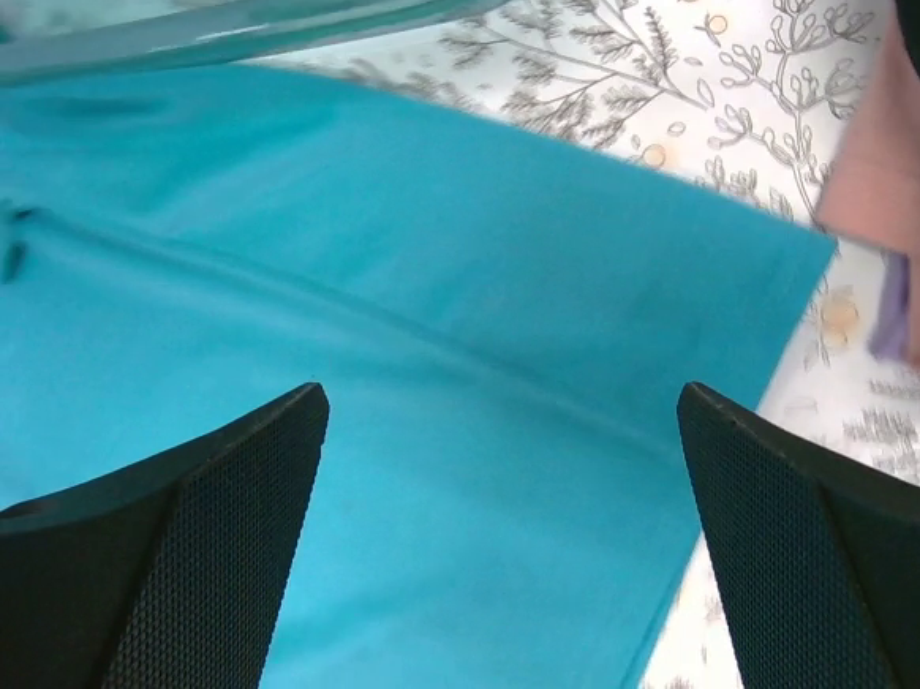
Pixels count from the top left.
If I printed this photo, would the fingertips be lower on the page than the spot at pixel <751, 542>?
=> no
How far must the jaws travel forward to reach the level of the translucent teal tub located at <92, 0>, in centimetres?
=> about 23.9 centimetres
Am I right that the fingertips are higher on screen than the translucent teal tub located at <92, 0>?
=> no
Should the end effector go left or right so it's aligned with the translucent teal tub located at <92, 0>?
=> left
